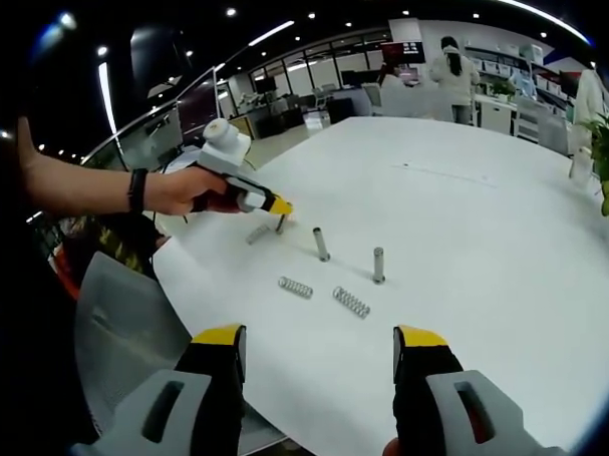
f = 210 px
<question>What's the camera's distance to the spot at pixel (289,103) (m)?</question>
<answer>Roughly 4.818m</answer>
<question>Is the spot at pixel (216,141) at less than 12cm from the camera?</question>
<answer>No</answer>
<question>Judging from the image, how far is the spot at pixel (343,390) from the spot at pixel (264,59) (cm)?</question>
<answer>Roughly 688.8cm</answer>
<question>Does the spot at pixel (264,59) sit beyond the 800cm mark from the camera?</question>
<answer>No</answer>
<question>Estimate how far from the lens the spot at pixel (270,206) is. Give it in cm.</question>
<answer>Roughly 34.4cm</answer>
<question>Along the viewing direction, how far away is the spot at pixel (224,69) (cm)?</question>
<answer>Roughly 468.6cm</answer>
